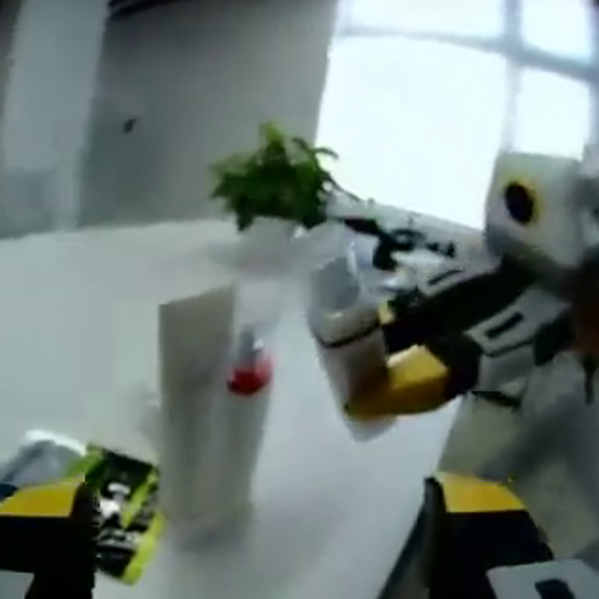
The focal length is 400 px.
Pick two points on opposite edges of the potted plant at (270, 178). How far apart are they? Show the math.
Actual span ≈ 33.3 cm
Opposite edges: (213, 174), (334, 184)
Span in the image = √((334 − 213)² + (184 − 174)²) = 121 px
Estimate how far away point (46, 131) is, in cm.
230.5
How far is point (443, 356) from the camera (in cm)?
17.4
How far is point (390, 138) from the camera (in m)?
2.109
